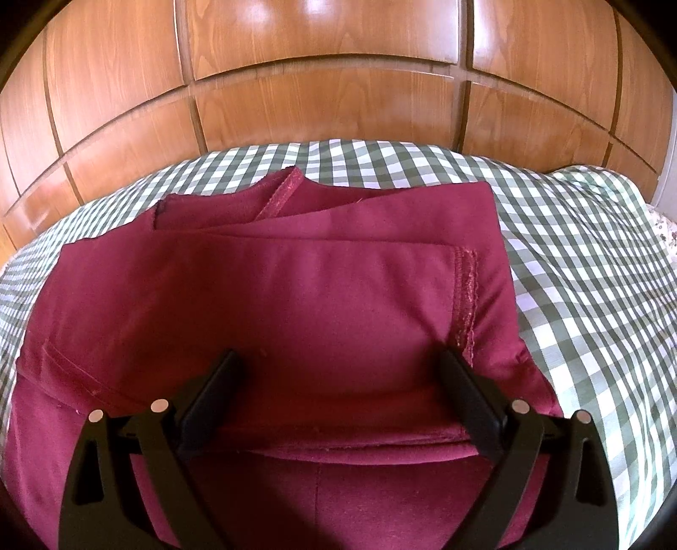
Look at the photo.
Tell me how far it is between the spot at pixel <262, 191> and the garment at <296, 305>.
0.118 m.
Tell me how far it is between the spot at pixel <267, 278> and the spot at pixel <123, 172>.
0.436 m.
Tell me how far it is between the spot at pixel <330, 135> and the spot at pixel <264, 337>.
0.297 m.
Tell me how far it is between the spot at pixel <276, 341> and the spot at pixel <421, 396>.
0.068 m.
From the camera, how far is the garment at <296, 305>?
0.121 m.
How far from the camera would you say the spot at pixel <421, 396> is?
0.098 m.
